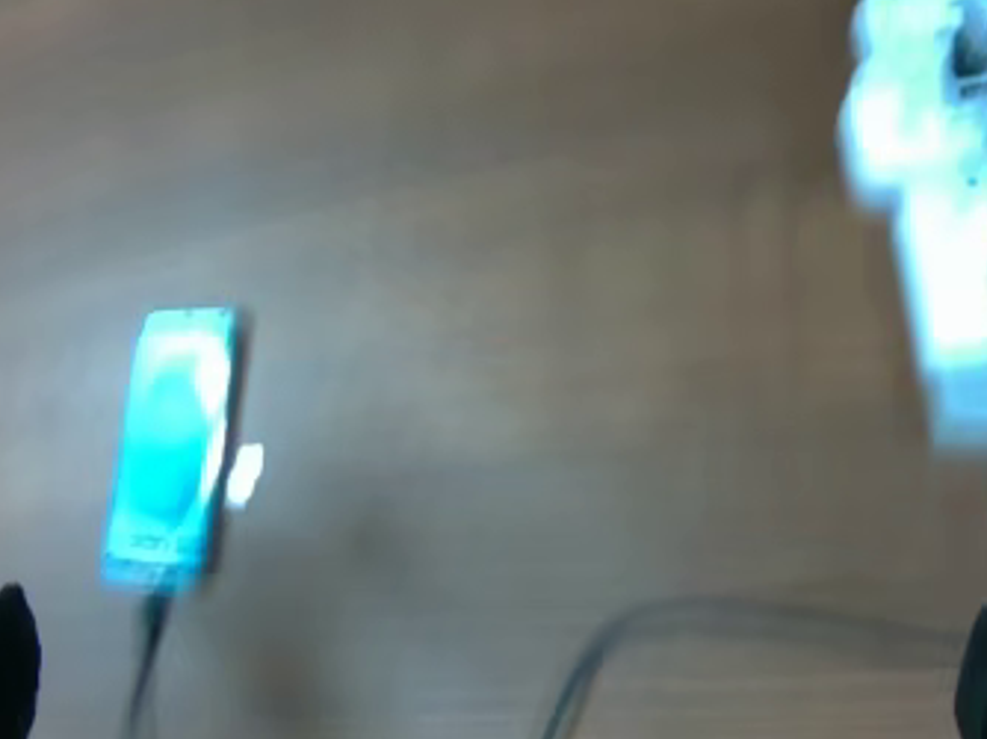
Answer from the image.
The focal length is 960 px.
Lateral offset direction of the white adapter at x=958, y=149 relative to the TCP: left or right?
For the white adapter at x=958, y=149, it's right.
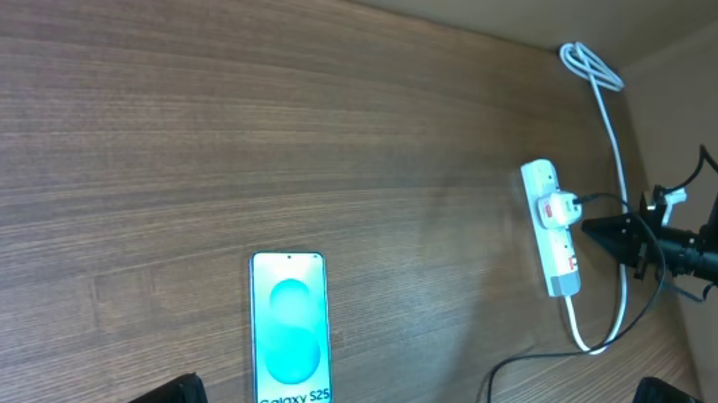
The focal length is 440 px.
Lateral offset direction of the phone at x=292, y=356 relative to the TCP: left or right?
For the phone at x=292, y=356, it's left.
